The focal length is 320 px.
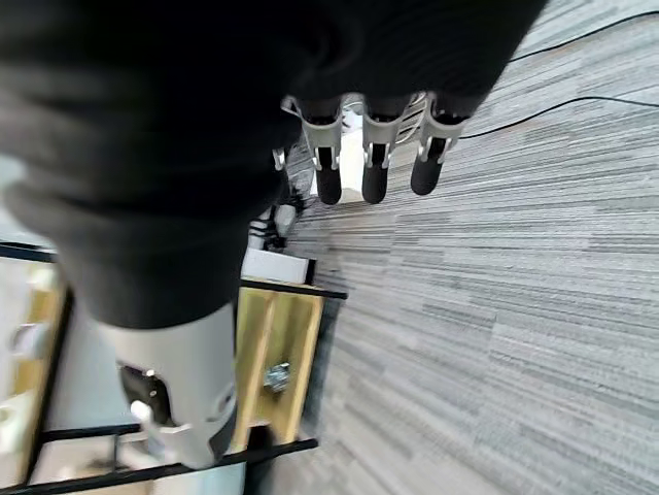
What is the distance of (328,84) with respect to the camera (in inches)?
2.54

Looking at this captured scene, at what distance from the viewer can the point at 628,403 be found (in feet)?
1.472

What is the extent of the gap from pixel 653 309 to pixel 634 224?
130 mm

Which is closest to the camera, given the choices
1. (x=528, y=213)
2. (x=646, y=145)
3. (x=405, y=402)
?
(x=646, y=145)

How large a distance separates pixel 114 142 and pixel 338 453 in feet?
3.419

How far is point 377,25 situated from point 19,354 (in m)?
1.102

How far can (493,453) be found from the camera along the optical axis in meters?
0.585

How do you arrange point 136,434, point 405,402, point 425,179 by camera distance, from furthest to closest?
point 136,434
point 405,402
point 425,179

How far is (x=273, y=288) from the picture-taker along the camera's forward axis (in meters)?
0.958

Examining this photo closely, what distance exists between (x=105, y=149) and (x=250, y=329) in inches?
40.82

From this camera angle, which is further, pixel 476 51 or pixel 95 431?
pixel 95 431

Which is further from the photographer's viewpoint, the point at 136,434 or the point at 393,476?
the point at 136,434

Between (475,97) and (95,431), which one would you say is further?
(95,431)

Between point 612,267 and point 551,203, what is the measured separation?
0.488 feet

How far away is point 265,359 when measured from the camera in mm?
1009

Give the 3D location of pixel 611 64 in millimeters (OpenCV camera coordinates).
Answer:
(509, -343, 541)

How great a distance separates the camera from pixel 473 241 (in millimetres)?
698

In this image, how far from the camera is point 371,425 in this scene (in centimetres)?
84.5

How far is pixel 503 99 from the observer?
70.6 centimetres

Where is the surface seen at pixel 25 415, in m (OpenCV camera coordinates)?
(-0.705, 0.367, 0.773)

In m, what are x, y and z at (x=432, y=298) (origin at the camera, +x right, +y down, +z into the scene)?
(0.279, 0.081, 0.760)

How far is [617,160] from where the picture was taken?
0.514m

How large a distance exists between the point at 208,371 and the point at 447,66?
0.248 ft
